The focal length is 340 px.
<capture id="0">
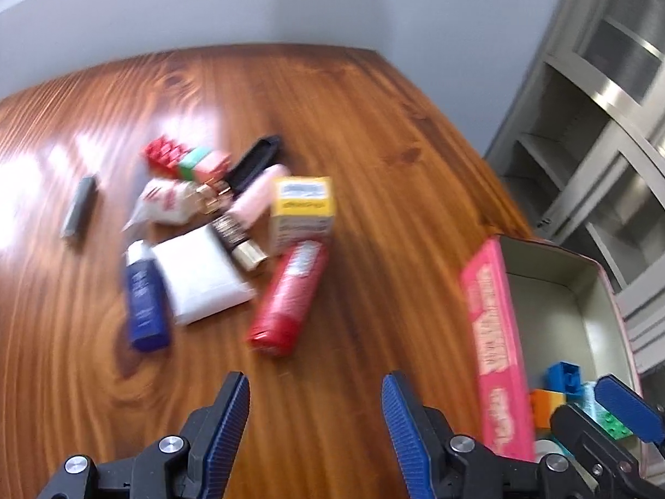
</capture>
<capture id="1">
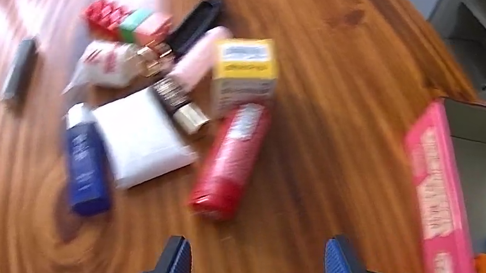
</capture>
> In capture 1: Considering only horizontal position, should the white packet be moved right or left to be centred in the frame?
right
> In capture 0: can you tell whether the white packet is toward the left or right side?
left
